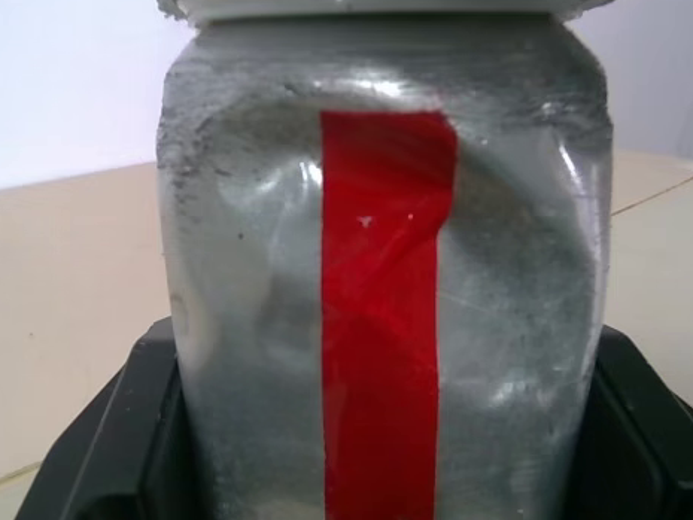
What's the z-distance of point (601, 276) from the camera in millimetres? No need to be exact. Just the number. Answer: 63
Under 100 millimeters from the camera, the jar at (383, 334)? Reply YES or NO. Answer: YES
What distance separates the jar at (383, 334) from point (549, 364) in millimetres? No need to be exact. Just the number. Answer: 18
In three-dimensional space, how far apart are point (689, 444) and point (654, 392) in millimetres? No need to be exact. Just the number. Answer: 7
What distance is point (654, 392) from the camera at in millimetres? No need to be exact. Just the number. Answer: 69
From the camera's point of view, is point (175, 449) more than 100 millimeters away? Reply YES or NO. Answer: NO
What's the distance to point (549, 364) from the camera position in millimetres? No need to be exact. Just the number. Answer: 62
